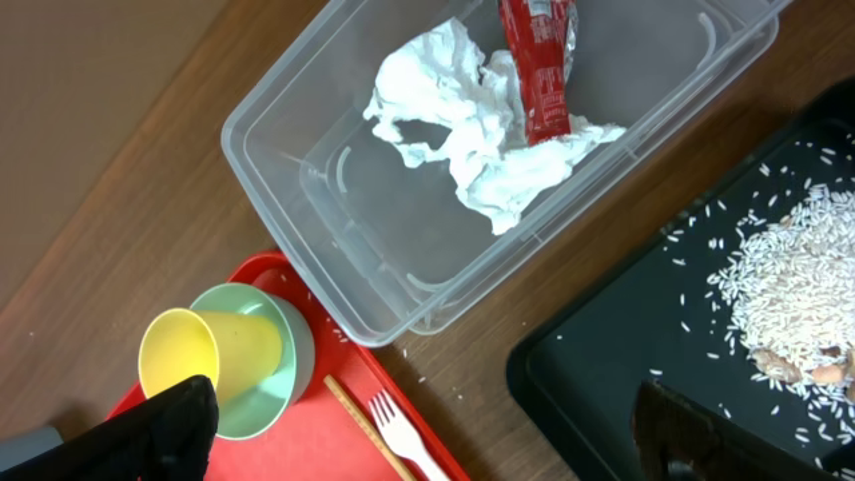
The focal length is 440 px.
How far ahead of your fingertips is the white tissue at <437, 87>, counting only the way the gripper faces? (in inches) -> 9.0 in
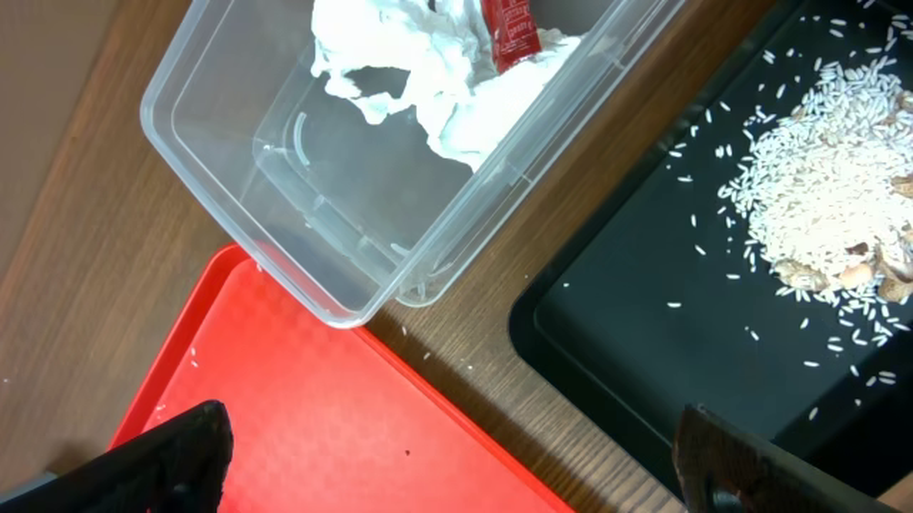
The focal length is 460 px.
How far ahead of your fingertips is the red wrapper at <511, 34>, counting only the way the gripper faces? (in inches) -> 8.3 in
